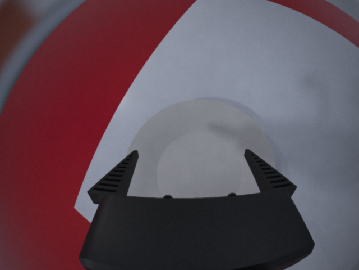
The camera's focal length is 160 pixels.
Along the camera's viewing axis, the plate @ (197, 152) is 211 mm out.
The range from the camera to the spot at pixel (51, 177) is 1089 mm.
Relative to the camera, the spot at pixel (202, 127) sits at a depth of 217 mm.
